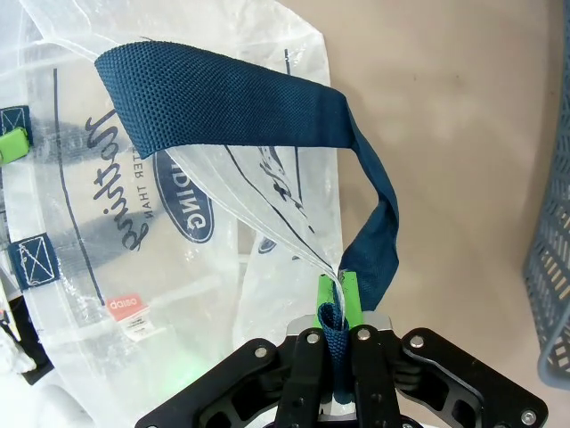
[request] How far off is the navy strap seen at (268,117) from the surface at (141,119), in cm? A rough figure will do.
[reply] 6 centimetres
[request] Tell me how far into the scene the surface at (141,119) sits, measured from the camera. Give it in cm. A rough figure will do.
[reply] 10 centimetres
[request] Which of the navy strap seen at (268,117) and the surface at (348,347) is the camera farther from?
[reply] The navy strap seen at (268,117)
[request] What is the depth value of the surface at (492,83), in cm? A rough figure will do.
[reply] 22 centimetres
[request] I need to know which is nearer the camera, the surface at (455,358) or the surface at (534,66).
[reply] The surface at (455,358)
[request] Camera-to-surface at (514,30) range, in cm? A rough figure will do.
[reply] 19 centimetres
